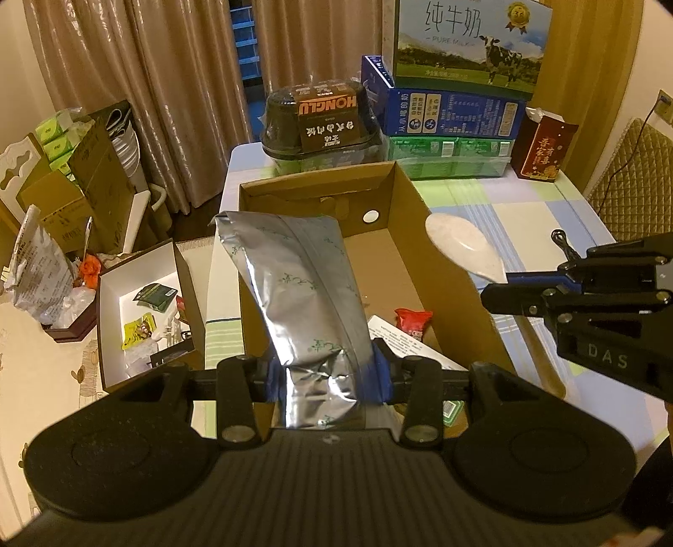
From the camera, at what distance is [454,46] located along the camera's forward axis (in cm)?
35.9

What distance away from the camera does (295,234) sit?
0.138 meters

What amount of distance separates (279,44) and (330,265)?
141.2 centimetres

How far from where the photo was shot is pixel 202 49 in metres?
1.044

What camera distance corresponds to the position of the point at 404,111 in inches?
17.93

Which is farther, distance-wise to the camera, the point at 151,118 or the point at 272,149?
the point at 151,118

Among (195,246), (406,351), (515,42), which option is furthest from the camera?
(195,246)

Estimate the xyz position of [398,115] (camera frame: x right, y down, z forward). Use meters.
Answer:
(0.108, -0.248, 0.460)

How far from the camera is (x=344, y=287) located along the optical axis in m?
0.132

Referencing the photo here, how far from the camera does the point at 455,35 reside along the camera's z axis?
34.3 cm

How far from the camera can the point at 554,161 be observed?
1.689 feet

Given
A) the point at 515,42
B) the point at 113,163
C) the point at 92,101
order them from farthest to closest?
1. the point at 92,101
2. the point at 113,163
3. the point at 515,42

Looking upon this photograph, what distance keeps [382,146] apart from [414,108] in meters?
0.094

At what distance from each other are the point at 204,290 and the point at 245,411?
73.9 cm

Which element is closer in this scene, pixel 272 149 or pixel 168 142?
pixel 272 149

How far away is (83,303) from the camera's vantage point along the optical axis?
0.661 m

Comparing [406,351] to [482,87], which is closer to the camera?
[406,351]

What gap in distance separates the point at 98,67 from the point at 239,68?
0.725 metres

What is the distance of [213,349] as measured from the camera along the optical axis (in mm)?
374

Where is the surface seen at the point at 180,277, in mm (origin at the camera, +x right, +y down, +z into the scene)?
(-349, 22, 667)

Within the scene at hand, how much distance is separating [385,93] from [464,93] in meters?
0.133

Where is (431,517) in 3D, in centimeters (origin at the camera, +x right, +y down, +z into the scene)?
(1.6, 4.1, 3.7)

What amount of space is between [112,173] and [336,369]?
1.233 m
